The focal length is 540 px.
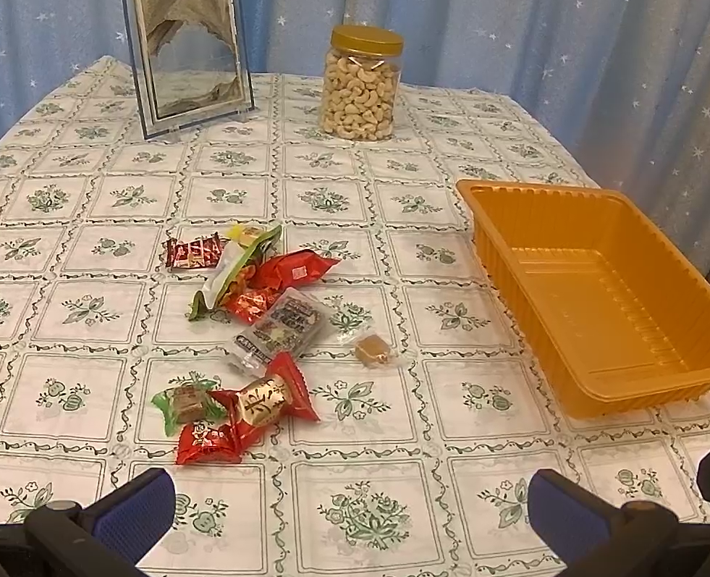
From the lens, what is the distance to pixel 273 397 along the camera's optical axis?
12.42 inches

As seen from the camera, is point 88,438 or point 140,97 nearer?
point 88,438

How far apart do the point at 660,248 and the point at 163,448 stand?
0.474m

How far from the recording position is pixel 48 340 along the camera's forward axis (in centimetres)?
36.0

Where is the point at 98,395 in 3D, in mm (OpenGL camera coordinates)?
(-173, -69, -331)

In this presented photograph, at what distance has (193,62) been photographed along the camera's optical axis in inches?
24.33

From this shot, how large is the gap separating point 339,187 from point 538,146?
0.358 metres

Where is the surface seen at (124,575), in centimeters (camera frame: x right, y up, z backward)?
(-3.4, -4.2, -6.6)

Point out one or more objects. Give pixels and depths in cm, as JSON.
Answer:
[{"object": "red-and-gold candy", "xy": [264, 400], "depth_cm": 31.4}, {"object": "red packet", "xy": [211, 444], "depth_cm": 30.0}]

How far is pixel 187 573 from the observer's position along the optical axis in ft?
0.818

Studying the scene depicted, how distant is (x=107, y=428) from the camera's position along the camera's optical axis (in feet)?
1.027

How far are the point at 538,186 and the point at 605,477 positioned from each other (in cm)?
30.2

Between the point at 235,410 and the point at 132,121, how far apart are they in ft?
1.678

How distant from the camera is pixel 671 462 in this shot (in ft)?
1.121

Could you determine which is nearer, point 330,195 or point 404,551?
point 404,551

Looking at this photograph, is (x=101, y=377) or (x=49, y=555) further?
(x=101, y=377)

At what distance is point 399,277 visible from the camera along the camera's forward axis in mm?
472

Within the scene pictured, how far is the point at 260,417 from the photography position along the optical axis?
0.312 metres
